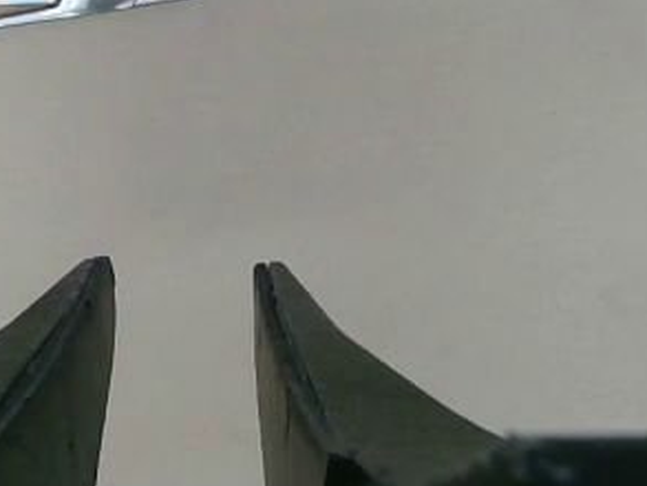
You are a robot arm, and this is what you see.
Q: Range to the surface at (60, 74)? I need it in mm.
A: 271mm
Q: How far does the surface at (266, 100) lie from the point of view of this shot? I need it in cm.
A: 28.9cm
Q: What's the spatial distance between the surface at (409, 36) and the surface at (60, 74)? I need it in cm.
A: 11.5cm
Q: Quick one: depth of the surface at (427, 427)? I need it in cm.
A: 8.1cm
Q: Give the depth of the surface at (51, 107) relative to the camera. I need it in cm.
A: 27.6cm
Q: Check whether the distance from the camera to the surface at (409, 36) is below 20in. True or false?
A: true
